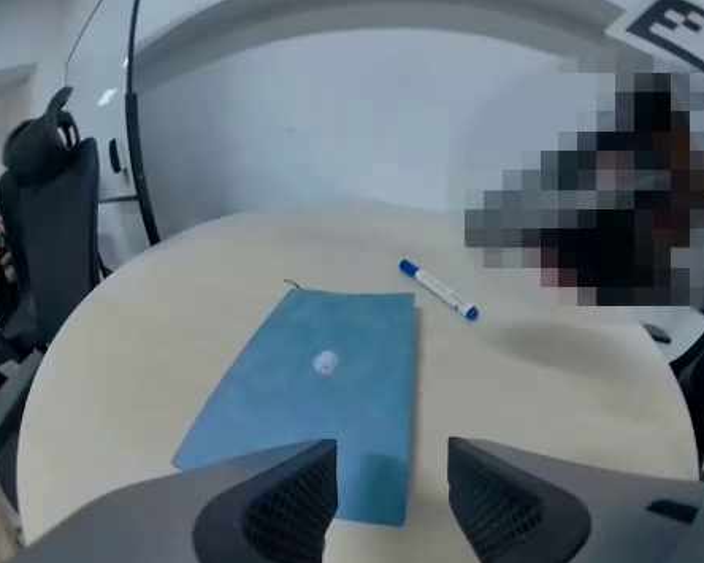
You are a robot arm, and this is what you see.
Give a pixel on a small white snap, and its distance along the optical axis in mm. [322, 363], 193 millimeters
Is a round table in the frame? Reply YES or NO. YES
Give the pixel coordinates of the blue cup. I don't see any blue cup in this image.
Where in the image do you see a flat blue pouch, and how far from the camera (in mm)? [297, 398], 165 millimeters
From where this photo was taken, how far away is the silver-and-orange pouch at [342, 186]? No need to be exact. I can't see the silver-and-orange pouch here.
